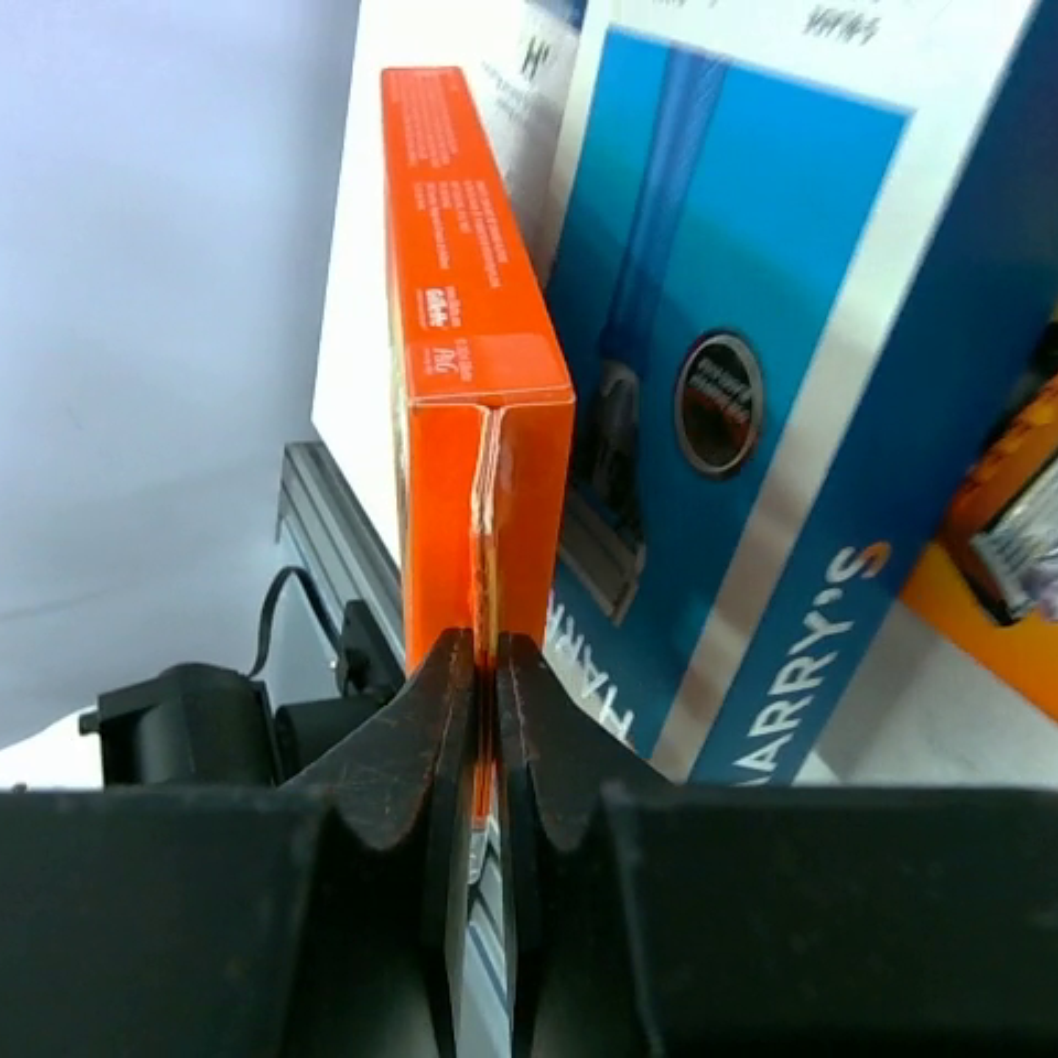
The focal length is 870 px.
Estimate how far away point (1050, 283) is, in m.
0.134
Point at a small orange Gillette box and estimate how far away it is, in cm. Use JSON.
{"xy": [481, 373], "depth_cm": 12.5}
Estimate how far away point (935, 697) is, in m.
0.164
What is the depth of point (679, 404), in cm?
16.9
